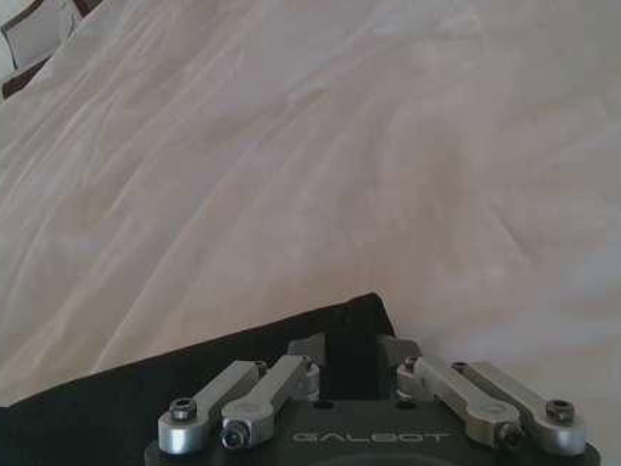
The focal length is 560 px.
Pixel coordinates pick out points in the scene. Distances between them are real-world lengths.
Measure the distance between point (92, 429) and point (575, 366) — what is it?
0.213m

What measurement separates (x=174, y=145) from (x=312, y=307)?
0.266 metres

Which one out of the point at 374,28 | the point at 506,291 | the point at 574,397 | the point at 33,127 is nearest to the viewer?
the point at 574,397

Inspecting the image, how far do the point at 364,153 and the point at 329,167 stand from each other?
2.4cm

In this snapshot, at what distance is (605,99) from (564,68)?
40mm

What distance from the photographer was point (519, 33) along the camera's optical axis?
334mm

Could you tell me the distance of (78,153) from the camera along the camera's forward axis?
23.81 inches

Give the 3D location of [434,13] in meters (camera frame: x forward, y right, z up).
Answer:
(0.424, 0.095, 0.168)

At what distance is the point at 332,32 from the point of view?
502mm

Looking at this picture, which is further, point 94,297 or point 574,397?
point 94,297

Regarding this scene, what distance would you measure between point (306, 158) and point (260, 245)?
2.94 inches

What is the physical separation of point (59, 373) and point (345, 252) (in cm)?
19.5

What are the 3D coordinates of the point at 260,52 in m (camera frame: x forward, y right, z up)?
(0.541, -0.048, 0.174)

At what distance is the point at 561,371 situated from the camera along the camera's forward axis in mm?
190

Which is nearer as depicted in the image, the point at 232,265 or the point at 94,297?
the point at 232,265

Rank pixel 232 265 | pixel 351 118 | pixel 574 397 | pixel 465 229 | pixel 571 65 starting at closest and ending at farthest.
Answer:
pixel 574 397
pixel 465 229
pixel 571 65
pixel 232 265
pixel 351 118

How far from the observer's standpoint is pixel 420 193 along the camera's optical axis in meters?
0.291

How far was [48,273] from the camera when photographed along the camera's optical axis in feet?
1.432

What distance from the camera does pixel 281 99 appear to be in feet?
1.509

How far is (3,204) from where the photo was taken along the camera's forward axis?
0.639 meters

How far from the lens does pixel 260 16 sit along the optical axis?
0.607m

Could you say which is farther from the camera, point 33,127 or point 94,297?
point 33,127

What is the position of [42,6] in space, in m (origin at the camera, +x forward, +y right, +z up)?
(3.286, -1.568, 1.328)
